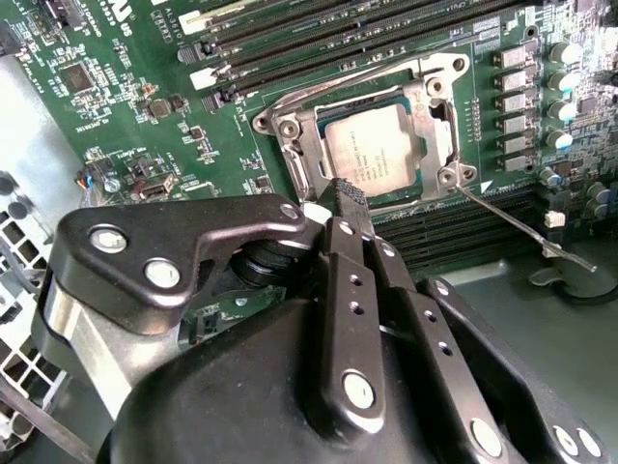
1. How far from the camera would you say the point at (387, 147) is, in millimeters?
181 mm or so.
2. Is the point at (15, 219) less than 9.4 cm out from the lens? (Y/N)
N
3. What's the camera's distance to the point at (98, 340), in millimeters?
65 mm or so.
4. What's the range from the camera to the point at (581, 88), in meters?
About 0.176 m.
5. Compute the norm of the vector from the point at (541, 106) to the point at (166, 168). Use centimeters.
Straight line: 18.6 cm.
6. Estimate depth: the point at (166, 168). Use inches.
The depth is 7.7 in.
